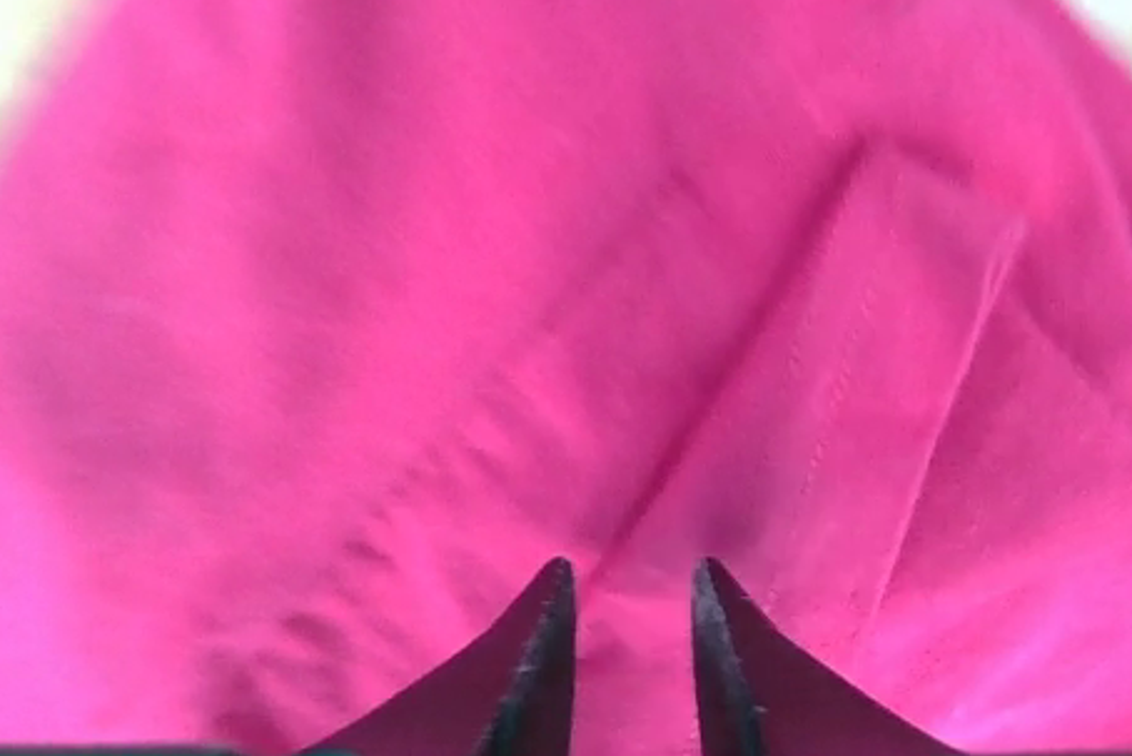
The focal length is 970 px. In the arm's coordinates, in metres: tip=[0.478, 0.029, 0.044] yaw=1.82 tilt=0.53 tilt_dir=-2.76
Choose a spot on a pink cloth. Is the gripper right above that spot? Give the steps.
Pink cloth: pixel (470, 220)
Going straight down, the gripper lands at: (640, 548)
Offset right in the picture ≈ -0.025 m
Offset up in the picture ≈ 0.054 m
Picture right, in the arm's axes = (cos(yaw), sin(yaw)) = (cos(1.82), sin(1.82)) = (-0.247, 0.969)
Picture up, in the arm's axes = (-sin(yaw), cos(yaw)) = (-0.969, -0.247)
Move = offset right * picture right + offset up * picture up = -0.025 * (-0.247, 0.969) + 0.054 * (-0.969, -0.247) = (-0.046, -0.038) m
Goal = tip + move = (0.478, 0.029) + (-0.046, -0.038) = (0.432, -0.009) m
Length of the move = sqrt((-0.046)^2 + (-0.038)^2) = 0.060 m
Lined up (within 0.02 m)? 0.060 >= 0.02, so no
